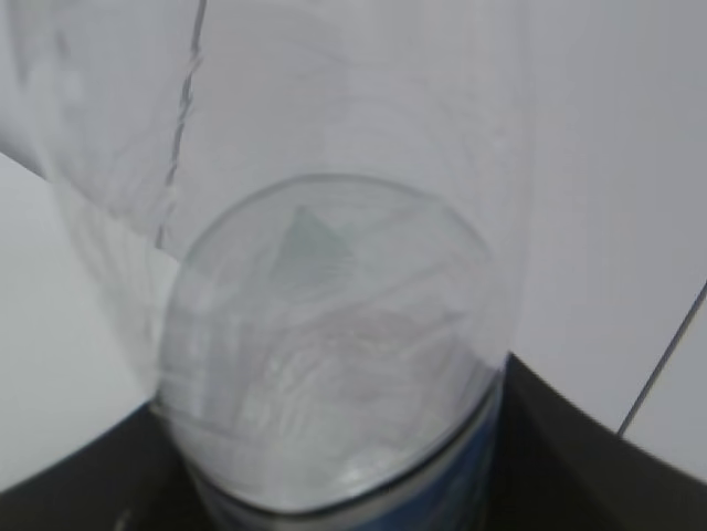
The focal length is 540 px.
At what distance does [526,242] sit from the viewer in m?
0.342

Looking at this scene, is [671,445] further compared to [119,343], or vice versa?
[119,343]

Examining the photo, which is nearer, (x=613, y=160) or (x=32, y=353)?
(x=613, y=160)

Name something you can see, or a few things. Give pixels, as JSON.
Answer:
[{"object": "bottle", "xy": [333, 366]}]

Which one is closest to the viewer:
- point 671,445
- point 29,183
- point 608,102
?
point 608,102

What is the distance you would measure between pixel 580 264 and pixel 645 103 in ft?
0.319

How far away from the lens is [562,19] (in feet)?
0.983

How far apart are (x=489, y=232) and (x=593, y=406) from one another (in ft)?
0.423

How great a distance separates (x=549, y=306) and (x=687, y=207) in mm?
96

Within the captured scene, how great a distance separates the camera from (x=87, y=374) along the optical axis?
1.153 ft

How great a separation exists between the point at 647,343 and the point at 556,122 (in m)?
0.141

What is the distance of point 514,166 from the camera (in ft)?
1.088

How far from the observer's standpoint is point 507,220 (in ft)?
1.121

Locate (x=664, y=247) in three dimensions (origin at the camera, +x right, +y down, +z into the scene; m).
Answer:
(0.173, 0.001, 0.307)

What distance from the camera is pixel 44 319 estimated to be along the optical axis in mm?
390

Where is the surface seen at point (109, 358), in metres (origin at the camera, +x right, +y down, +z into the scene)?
(-0.167, 0.077, 0.369)

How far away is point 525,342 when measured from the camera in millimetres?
359

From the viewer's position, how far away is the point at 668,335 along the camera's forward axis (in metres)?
0.317
